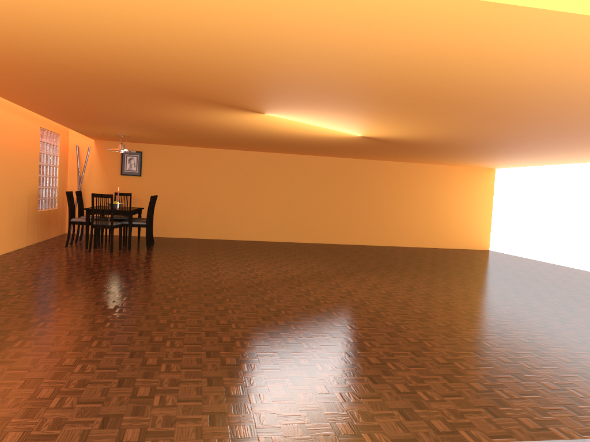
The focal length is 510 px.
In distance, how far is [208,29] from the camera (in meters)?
2.46

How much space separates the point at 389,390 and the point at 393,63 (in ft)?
5.79

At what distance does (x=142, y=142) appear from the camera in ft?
30.1

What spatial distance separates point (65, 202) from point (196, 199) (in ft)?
7.51

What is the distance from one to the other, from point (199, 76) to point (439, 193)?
25.9ft

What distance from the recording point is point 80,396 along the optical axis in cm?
225

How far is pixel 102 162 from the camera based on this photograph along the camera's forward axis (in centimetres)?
927

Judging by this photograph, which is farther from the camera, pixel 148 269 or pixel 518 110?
pixel 148 269

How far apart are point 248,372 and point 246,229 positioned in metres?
7.21

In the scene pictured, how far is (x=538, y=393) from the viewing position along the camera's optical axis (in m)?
2.61

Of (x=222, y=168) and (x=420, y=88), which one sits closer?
(x=420, y=88)

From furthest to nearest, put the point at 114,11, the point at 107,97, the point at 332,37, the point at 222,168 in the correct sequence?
the point at 222,168, the point at 107,97, the point at 332,37, the point at 114,11

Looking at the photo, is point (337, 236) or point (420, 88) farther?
point (337, 236)

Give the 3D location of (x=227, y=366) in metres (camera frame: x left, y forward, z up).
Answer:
(0.36, 2.75, -0.78)

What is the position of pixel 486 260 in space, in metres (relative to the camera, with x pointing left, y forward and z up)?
(-3.24, 8.66, -0.68)

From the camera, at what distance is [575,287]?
627 cm

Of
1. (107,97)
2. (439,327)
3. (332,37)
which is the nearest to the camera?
(332,37)

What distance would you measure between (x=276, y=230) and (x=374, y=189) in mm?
2152

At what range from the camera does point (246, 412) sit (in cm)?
219

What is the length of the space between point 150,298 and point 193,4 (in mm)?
2767

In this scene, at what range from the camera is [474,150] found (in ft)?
23.9

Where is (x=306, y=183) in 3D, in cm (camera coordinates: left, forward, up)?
(-23, 998, 74)

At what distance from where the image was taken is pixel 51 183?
823 cm
